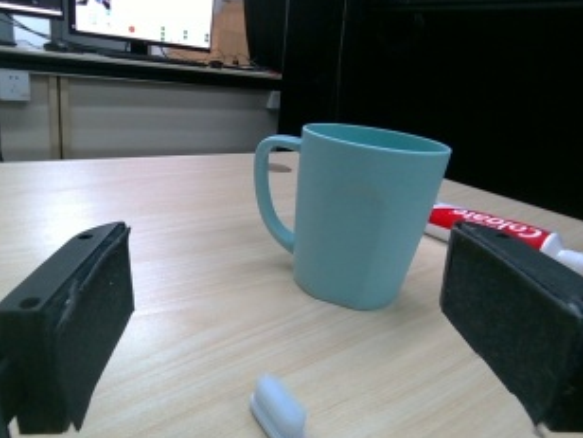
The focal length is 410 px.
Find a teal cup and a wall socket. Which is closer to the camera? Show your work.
Teal cup: at (371, 169), depth: about 21.4 cm
Wall socket: at (6, 82), depth: about 123.9 cm
Depths: 21.4 < 123.9
Closer: teal cup
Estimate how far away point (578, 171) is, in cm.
102.8
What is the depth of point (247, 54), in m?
2.158
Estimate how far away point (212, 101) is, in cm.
171.3
